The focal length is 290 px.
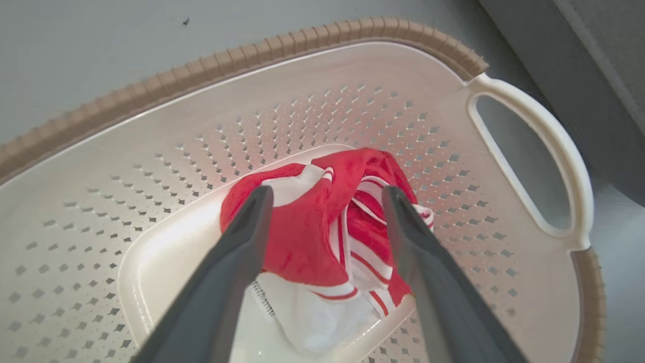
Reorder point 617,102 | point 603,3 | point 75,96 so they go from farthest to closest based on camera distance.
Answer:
1. point 75,96
2. point 617,102
3. point 603,3

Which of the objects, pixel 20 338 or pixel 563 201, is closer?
pixel 20 338

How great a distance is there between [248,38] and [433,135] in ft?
0.755

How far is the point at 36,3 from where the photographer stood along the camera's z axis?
286 mm

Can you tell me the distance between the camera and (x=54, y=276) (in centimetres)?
17.0

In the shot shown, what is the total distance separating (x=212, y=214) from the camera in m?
0.261

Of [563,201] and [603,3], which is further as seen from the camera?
[563,201]

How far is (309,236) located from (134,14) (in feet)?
1.031

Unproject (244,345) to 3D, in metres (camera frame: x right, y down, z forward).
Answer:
(-0.062, 0.132, 0.238)

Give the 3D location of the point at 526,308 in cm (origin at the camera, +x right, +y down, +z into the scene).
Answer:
(12.6, 7.9, 17.2)

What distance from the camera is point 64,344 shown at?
0.557 ft

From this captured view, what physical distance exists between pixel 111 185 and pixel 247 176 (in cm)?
10.2

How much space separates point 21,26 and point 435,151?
0.407 meters

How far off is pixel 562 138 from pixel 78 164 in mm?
234

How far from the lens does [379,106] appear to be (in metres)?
0.212

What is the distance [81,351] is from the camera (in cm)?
17.9

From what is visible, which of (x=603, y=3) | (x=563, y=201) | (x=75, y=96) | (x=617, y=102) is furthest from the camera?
(x=563, y=201)

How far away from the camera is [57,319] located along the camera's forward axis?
17.1 cm

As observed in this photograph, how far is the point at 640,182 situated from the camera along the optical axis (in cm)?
25.1

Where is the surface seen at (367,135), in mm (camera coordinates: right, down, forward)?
(39, -40, 248)

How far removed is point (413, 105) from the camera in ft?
0.645

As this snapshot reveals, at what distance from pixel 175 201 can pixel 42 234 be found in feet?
0.278

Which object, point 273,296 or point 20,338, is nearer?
point 20,338
